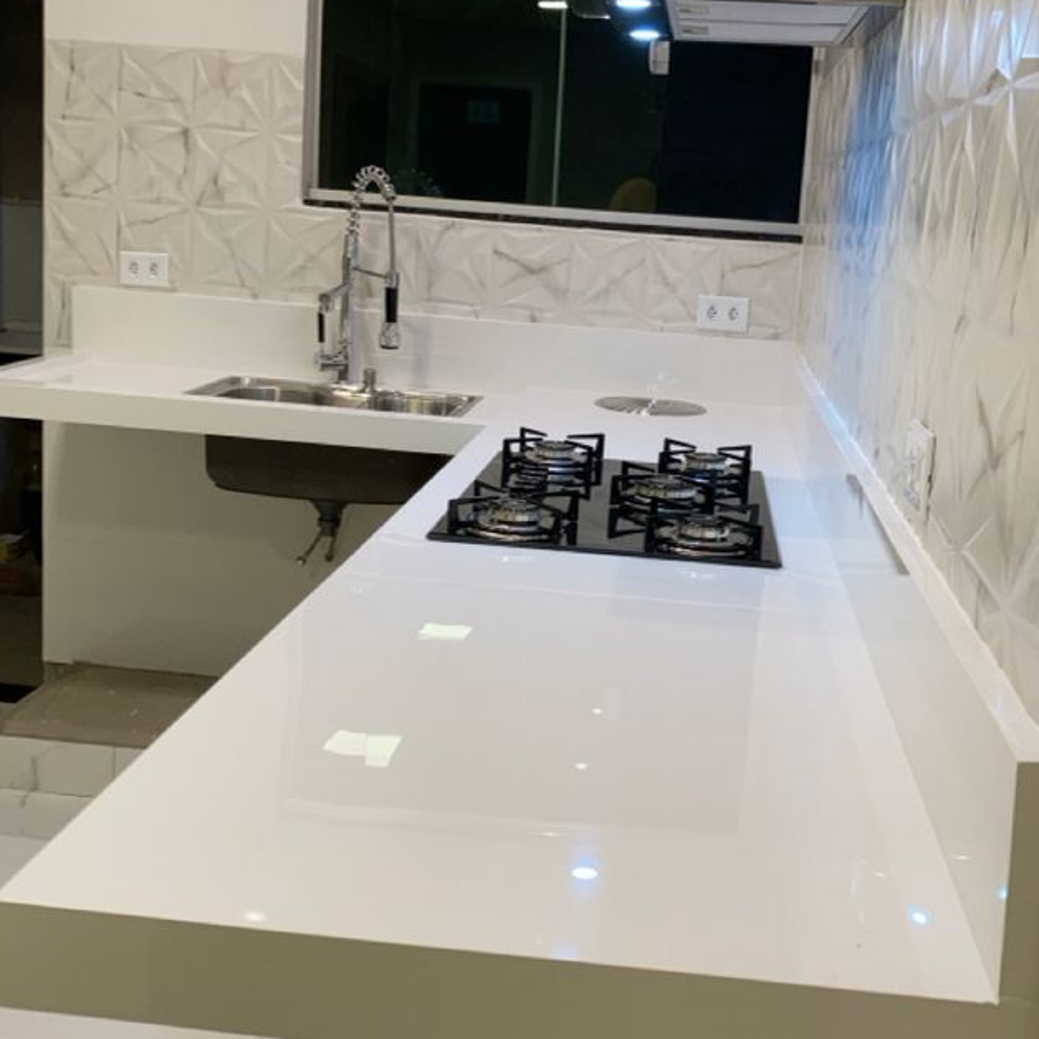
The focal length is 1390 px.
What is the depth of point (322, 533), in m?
3.031
